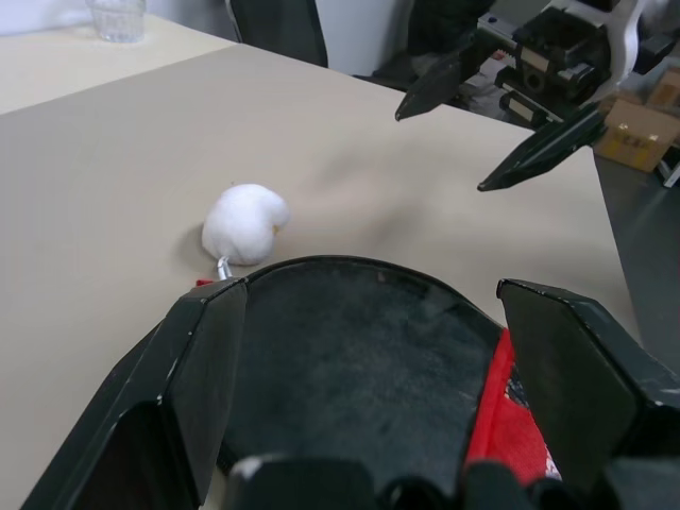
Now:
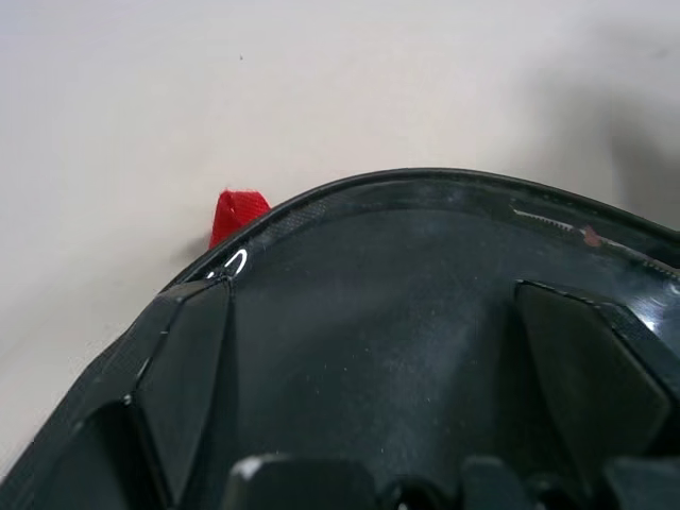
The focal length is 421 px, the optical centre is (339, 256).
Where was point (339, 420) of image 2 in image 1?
[329, 358]
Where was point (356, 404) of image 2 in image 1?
[336, 352]
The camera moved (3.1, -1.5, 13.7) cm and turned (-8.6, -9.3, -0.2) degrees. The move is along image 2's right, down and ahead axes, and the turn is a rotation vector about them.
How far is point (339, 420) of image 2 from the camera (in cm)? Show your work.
Match in image 1: (329, 358)
Lens distortion: small
Without the rotation = (329, 358) rotated by (8.6, 9.3, 0.2) degrees = (397, 294)
Shift in y = 294 - 420 = -126 px
Pixels from centre = 294 - 256 = 38 px
Depth = (focal length * move down - pixels from centre * move ahead) / shift = (421 * (-1.5) - 38 * 13.7) / (-126) = (-631.5 - 520.6) / (-126) = -1152.1 / (-126) = 9.1 cm
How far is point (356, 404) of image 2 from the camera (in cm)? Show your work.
Match in image 1: (336, 352)
Lens distortion: small
Without the rotation = (336, 352) rotated by (8.6, 9.3, 0.2) degrees = (404, 288)
Shift in y = 288 - 404 = -116 px
Pixels from centre = 288 - 256 = 32 px
Depth = (focal length * move down - pixels from centre * move ahead) / shift = (421 * (-1.5) - 32 * 13.7) / (-116) = (-631.5 - 438.4) / (-116) = -1069.9 / (-116) = 9.2 cm
